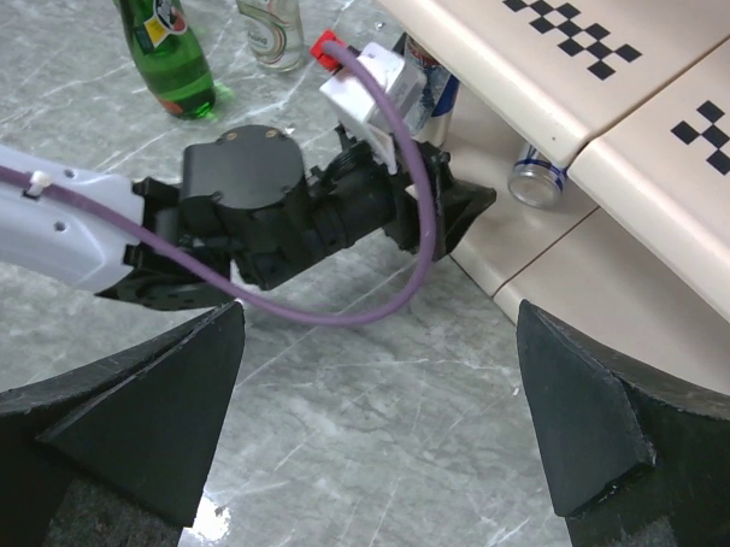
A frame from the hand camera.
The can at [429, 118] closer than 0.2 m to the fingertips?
Nope.
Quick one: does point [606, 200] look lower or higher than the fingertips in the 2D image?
Higher.
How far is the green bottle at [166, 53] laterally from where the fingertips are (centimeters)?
Left by 21.9 cm.
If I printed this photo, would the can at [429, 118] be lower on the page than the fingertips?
Nope.
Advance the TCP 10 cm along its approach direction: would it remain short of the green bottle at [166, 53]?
Yep.
